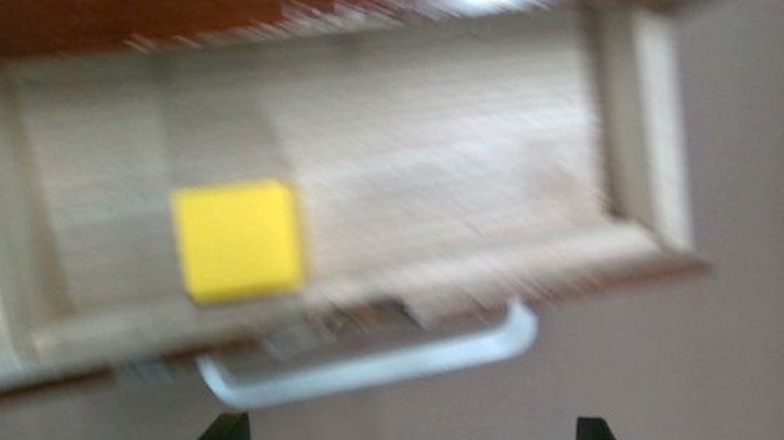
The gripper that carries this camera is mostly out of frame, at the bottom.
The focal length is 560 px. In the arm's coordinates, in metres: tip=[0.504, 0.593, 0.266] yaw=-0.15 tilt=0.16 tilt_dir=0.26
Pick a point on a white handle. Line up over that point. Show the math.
White handle: at (373, 369)
Spot straight below the gripper: (397, 333)
Offset right in the picture ≈ -0.013 m
Offset up in the picture ≈ -0.016 m
Picture right, in the arm's axes = (cos(yaw), sin(yaw)) = (cos(-0.15), sin(-0.15)) = (0.989, -0.149)
Picture up, in the arm's axes = (-sin(yaw), cos(yaw)) = (0.149, 0.989)
Move = offset right × picture right + offset up × picture up = -0.013 × (0.989, -0.149) + (-0.016) × (0.149, 0.989) = (-0.015, -0.014) m
Goal = tip + move = (0.504, 0.593) + (-0.015, -0.014) = (0.489, 0.579) m
Length of the move = √((-0.015)² + (-0.014)²) = 0.021 m
Lined up already (within 0.02 m)? 0.021 ≥ 0.02, so no
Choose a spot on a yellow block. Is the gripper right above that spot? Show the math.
Yellow block: at (237, 230)
Spot straight below the gripper: (397, 333)
Offset right in the picture ≈ -0.074 m
Offset up in the picture ≈ 0.056 m
Picture right, in the arm's axes = (cos(yaw), sin(yaw)) = (cos(-0.15), sin(-0.15)) = (0.989, -0.149)
Picture up, in the arm's axes = (-sin(yaw), cos(yaw)) = (0.149, 0.989)
Move = offset right × picture right + offset up × picture up = -0.074 × (0.989, -0.149) + 0.056 × (0.149, 0.989) = (-0.065, 0.066) m
Goal = tip + move = (0.504, 0.593) + (-0.065, 0.066) = (0.439, 0.659) m
Length of the move = √((-0.065)² + 0.066²) = 0.093 m
Lined up (within 0.02 m)? 0.093 ≥ 0.02, so no
